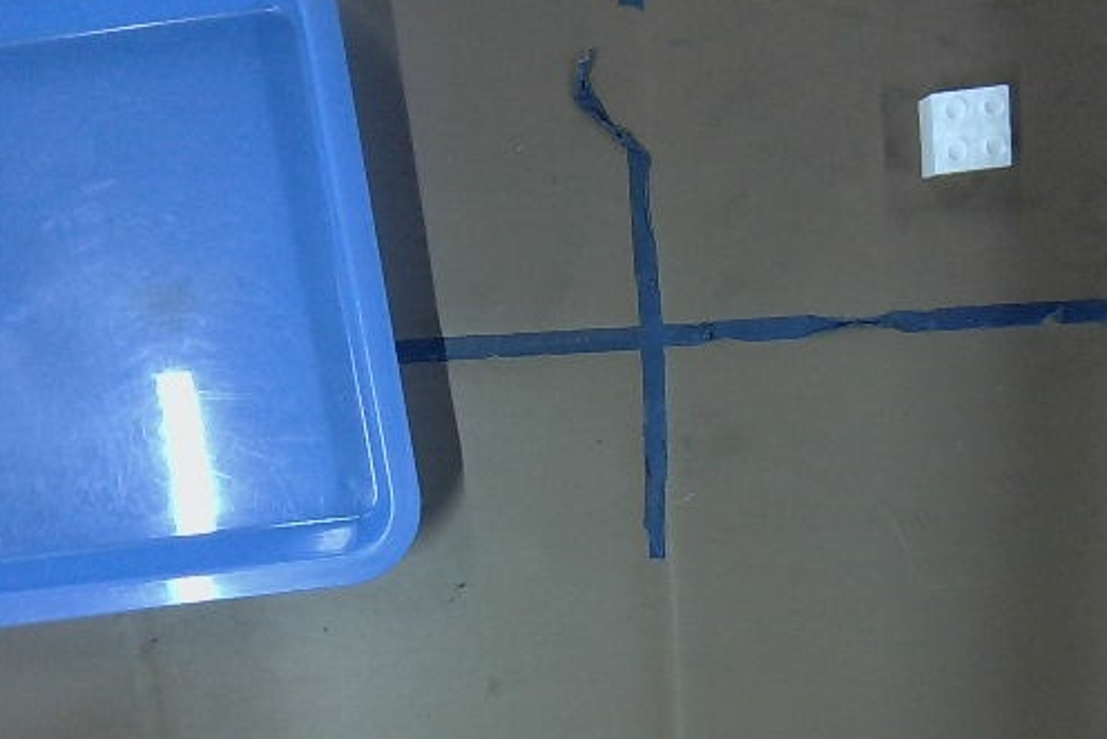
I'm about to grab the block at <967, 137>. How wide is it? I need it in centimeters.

About 3.5 cm

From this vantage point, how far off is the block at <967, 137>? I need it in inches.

About 16.6 in

